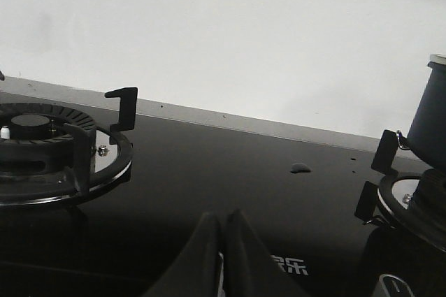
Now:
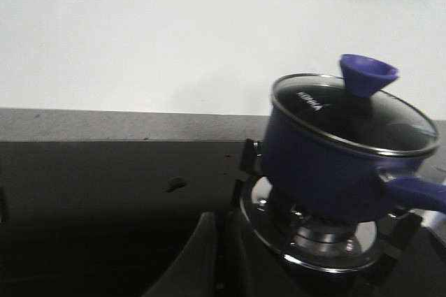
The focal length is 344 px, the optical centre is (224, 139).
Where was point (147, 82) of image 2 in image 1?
[266, 86]
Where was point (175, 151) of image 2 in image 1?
[293, 148]
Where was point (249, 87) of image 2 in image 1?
[370, 104]
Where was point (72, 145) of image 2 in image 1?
[193, 128]
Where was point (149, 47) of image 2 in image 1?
[274, 50]
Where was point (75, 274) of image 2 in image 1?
[204, 215]
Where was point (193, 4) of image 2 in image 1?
[324, 10]
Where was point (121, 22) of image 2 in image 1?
[253, 23]
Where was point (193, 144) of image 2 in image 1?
[311, 146]
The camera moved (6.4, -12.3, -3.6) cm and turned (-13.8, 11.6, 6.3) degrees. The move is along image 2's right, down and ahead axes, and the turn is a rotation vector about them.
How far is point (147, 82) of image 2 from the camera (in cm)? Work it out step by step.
Match in image 1: (266, 86)
Lens distortion: small
Without the rotation = (266, 86) rotated by (13.8, -11.6, -6.3) degrees = (185, -4)
Shift in y = -4 − 82 = -86 px
Pixels from centre = -4 − 139 = -143 px
Depth = (focal length × move down − pixels from centre × move ahead) / shift = (344 × (-12.3) − (-143) × (-3.6)) / (-86) = (-4231.2 − 514.8) / (-86) = -4746 / (-86) = 55.2 cm
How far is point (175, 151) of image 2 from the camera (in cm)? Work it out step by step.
Match in image 1: (293, 148)
Lens distortion: small
Without the rotation = (293, 148) rotated by (13.8, -11.6, -6.3) degrees = (219, 61)
Shift in y = 61 − 151 = -90 px
Pixels from centre = 61 − 139 = -78 px
Depth = (focal length × move down − pixels from centre × move ahead) / shift = (344 × (-12.3) − (-78) × (-3.6)) / (-90) = (-4231.2 − 280.8) / (-90) = -4512 / (-90) = 50.1 cm
